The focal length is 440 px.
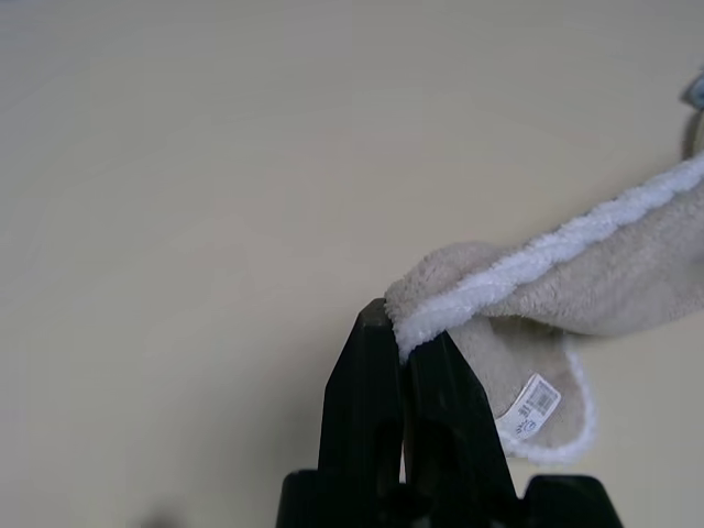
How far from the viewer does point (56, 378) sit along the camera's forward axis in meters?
0.297

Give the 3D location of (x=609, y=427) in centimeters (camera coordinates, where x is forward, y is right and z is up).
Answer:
(24.5, 14.8, -9.1)

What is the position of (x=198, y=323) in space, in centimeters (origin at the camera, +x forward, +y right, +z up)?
(31.6, -11.1, -4.1)

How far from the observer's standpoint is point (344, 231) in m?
0.357

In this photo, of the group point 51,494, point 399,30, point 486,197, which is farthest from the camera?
point 399,30

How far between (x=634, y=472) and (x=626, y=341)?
7.5 centimetres

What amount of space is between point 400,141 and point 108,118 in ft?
1.050

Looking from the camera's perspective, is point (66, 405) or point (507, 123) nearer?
point (66, 405)

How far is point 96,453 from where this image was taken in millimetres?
267

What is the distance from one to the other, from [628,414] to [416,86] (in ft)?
1.210

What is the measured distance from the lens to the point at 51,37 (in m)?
0.585

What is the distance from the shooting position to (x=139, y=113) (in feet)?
1.550

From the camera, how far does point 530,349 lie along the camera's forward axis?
0.789ft

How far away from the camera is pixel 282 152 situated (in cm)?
41.9

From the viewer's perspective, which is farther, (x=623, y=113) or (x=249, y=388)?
(x=623, y=113)

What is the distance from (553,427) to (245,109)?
16.22 inches

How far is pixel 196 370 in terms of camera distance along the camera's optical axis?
0.295 meters

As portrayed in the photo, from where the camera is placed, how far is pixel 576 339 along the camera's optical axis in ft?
0.837

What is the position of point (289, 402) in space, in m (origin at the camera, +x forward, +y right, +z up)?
(0.278, -0.039, -0.086)

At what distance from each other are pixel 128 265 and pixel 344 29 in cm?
40.2

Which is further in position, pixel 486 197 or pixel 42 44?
pixel 42 44

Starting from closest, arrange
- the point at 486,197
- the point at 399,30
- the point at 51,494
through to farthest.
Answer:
1. the point at 51,494
2. the point at 486,197
3. the point at 399,30

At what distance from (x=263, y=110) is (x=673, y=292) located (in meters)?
0.397
